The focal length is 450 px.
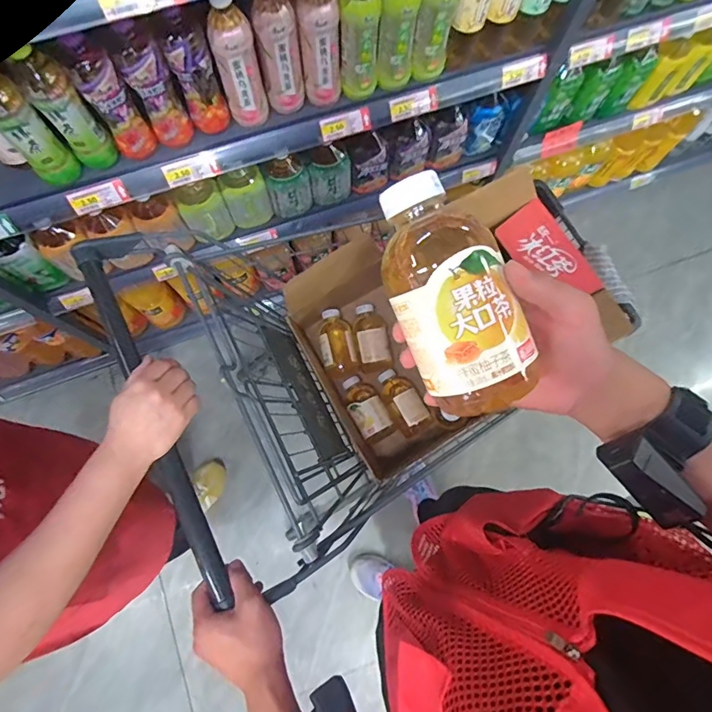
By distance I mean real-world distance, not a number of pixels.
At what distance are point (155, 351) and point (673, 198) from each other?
190.5 cm

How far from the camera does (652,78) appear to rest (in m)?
1.084

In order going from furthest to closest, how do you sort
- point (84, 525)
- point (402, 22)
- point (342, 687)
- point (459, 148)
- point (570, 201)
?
point (570, 201), point (459, 148), point (402, 22), point (84, 525), point (342, 687)

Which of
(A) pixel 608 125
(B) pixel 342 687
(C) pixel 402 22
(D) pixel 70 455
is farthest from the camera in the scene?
(A) pixel 608 125

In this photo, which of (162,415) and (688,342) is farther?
(688,342)

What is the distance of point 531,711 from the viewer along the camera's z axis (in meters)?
0.276

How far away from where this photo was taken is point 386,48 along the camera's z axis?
29.51 inches

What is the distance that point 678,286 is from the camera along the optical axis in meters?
1.597

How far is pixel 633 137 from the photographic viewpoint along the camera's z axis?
1.336 m

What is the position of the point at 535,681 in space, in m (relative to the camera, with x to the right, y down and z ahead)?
(0.117, 0.212, 0.292)

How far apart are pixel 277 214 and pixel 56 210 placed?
1.451ft

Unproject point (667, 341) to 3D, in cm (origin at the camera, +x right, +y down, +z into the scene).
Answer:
(110.6, -5.1, 159.4)

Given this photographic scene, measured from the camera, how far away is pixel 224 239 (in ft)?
3.491

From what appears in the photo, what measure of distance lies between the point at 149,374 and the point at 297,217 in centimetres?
69.6

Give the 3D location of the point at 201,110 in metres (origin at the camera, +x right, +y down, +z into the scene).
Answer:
(-0.260, -0.415, 0.758)

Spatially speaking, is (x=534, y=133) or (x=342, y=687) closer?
(x=342, y=687)

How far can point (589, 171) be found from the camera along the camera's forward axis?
1.438 m

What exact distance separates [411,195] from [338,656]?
1.360 meters

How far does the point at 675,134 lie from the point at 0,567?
1870mm

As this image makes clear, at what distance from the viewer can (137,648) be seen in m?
1.470

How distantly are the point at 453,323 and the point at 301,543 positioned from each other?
39.4cm

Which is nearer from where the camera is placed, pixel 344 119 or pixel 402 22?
pixel 402 22

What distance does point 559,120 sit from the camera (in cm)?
113.3
